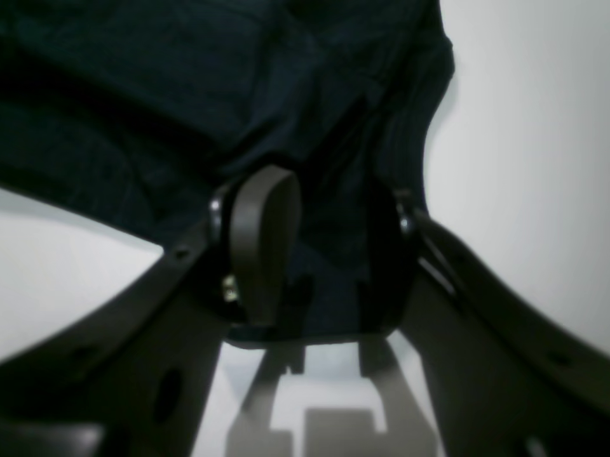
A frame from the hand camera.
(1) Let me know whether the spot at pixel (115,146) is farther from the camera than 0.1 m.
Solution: Yep.
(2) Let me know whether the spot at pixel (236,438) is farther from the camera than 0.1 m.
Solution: Yep.
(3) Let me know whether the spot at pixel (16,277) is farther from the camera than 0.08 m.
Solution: Yep.
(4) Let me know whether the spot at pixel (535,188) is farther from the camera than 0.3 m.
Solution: Nope.
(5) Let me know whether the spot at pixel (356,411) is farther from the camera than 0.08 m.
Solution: Yep.
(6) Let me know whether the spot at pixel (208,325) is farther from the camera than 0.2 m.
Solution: Nope.
